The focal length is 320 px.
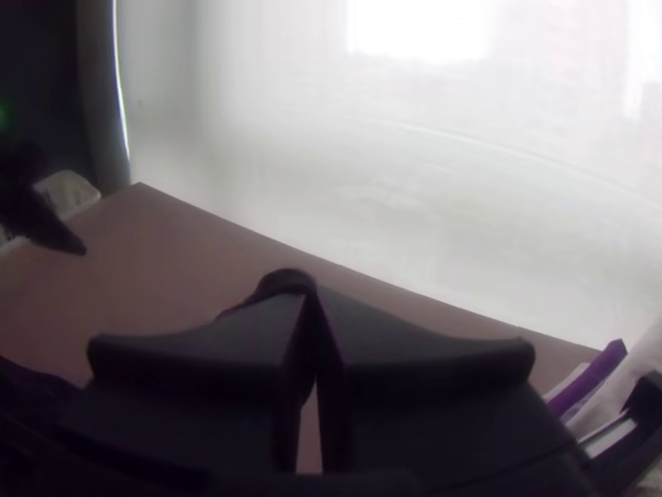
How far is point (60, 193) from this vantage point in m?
0.785

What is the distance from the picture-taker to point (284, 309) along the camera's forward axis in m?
0.078

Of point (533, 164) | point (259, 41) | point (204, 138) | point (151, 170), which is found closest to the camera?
point (533, 164)

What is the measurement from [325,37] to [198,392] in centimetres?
58.3

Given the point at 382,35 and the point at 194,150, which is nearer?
the point at 382,35

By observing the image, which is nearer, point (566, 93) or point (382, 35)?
point (566, 93)

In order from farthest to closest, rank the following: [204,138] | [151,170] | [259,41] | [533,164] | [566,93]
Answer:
[151,170] → [204,138] → [259,41] → [533,164] → [566,93]

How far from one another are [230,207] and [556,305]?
0.779 meters

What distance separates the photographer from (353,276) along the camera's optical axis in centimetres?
48.3

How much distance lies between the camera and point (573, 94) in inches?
12.72

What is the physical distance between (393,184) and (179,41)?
0.645 m

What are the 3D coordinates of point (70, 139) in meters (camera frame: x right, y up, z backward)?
(-1.290, 0.498, -1.095)

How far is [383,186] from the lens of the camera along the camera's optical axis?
0.556 m

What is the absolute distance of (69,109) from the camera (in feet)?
3.367

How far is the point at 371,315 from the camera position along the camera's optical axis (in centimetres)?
7.1

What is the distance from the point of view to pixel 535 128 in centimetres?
38.1

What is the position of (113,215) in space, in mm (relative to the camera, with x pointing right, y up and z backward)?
(-485, 60, -583)

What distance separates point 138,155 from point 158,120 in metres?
0.232

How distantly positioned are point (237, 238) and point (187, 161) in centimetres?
41.1

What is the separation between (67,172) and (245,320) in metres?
1.169

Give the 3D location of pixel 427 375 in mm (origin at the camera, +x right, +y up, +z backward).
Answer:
(13, -18, -40)

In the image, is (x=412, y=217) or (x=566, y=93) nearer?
(x=566, y=93)

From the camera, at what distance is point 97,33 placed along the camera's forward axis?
0.785 m
